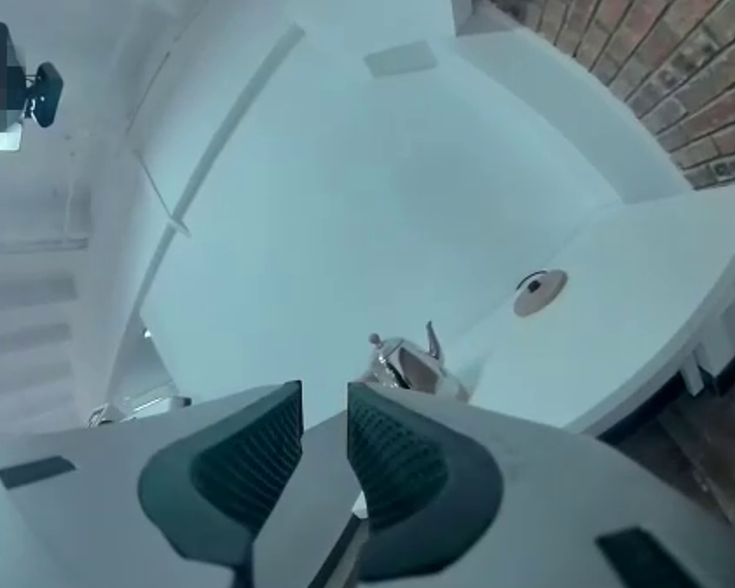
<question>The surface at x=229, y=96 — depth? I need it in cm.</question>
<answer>93.5 cm</answer>
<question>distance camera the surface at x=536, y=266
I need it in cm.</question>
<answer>77.7 cm</answer>
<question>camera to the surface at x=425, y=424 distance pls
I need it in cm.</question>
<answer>8.4 cm</answer>
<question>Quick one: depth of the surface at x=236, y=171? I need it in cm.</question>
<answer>107.0 cm</answer>
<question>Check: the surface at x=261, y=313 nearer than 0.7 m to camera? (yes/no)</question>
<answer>No</answer>
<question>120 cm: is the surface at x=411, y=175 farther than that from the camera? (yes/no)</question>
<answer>No</answer>
